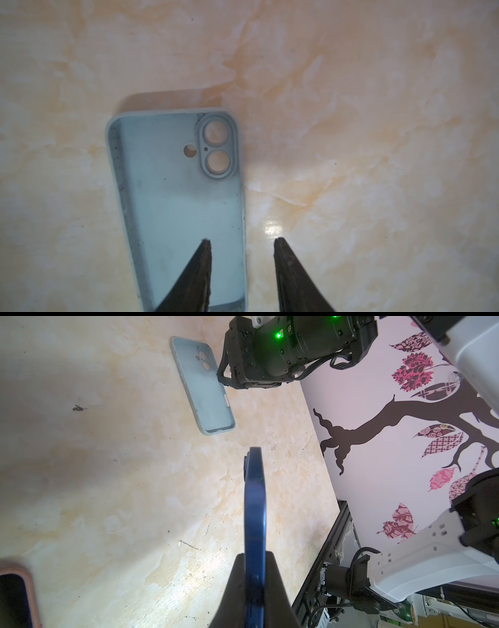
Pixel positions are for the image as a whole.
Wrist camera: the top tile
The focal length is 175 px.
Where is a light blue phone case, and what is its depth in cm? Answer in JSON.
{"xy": [178, 202], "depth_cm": 11.6}
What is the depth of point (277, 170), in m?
0.12
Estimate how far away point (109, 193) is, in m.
0.11
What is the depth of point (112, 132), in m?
0.10
